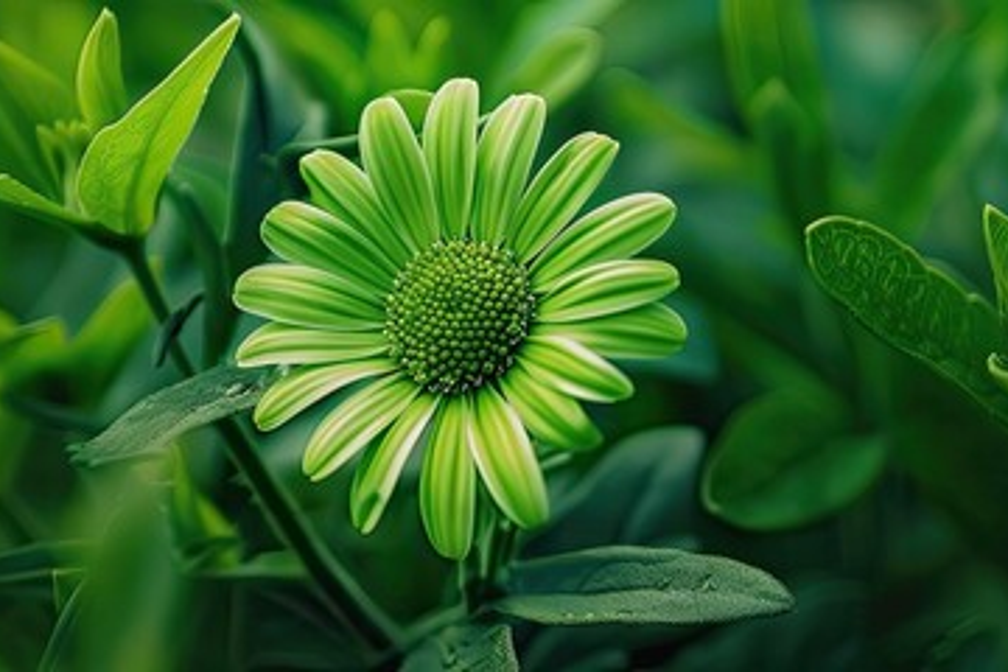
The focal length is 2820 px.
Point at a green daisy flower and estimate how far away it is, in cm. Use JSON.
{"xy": [455, 309], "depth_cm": 37.0}
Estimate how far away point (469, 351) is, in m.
0.366
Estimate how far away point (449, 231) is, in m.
0.375
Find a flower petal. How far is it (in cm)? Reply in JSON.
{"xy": [449, 483], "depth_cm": 35.8}
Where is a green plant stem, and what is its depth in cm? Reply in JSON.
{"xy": [278, 497], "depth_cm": 39.6}
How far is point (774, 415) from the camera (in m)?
0.471
